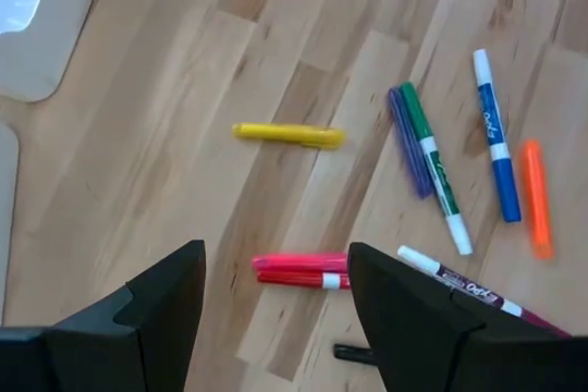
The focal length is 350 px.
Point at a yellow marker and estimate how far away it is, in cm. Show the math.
Position in the image: (313, 136)
Edges: (233, 128), (344, 139)
Span in the image = sqrt((344 - 233)**2 + (139 - 128)**2) = 112 px
True span ~ 8.6 cm
Distance from the camera = focal length * true span / span in the image = 350 * 8.6 / 112 = 26.9 cm
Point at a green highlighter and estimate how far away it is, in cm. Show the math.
Position in the image: (421, 129)
Edges: (406, 83), (466, 254)
Span in the image = sqrt((466 - 406)**2 + (254 - 83)**2) = 181 px
True span ~ 13.5 cm
Distance from the camera = focal length * true span / span in the image = 350 * 13.5 / 181 = 26.1 cm
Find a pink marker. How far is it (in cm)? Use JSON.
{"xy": [322, 261], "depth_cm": 25.4}
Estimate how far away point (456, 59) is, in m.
0.28
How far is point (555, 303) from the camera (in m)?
0.25
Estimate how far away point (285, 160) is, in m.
0.27
